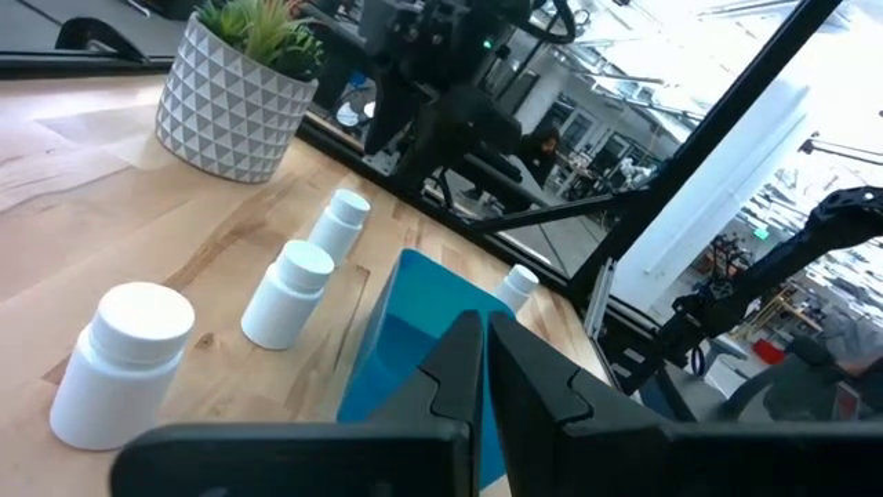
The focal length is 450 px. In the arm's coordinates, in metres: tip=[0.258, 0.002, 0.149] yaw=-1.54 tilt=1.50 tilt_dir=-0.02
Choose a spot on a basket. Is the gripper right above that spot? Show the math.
Basket: at (413, 344)
Spot straight below the gripper: below the picture
Gap right in the picture ~ 0.074 m
Gap up in the picture ~ 0.267 m
Picture right, in the arm's axes = (cos(yaw), sin(yaw)) = (cos(-1.54), sin(-1.54)) = (0.031, -1.000)
Picture up, in the arm's axes = (-sin(yaw), cos(yaw)) = (1.000, 0.031)
Move = gap right * picture right + gap up * picture up = 0.074 * (0.031, -1.000) + 0.267 * (1.000, 0.031) = (0.269, -0.066) m
Goal = tip + move = (0.258, 0.002) + (0.269, -0.066) = (0.527, -0.064) m
Length of the move = sqrt(0.269**2 + (-0.066)**2) = 0.277 m
Lined up (within 0.02 m)? 0.277 >= 0.02, so no
